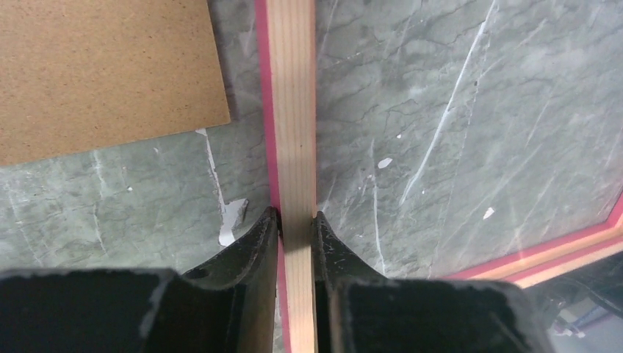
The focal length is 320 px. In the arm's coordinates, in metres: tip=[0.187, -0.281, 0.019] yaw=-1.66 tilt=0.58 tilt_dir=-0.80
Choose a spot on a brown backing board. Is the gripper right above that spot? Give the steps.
Brown backing board: at (111, 79)
Spot straight below the gripper: (297, 215)
Gap right in the picture ≈ -0.063 m
Gap up in the picture ≈ 0.065 m
Picture right, in the arm's axes = (cos(yaw), sin(yaw)) = (cos(-1.66), sin(-1.66)) = (-0.089, -0.996)
Picture up, in the arm's axes = (-sin(yaw), cos(yaw)) = (0.996, -0.089)
Move = gap right × picture right + gap up × picture up = -0.063 × (-0.089, -0.996) + 0.065 × (0.996, -0.089) = (0.070, 0.057) m
Goal = tip + move = (0.187, -0.281) + (0.070, 0.057) = (0.257, -0.224) m
Distance to move = √(0.070² + 0.057²) = 0.090 m
Lined up (within 0.02 m)? 0.090 ≥ 0.02, so no
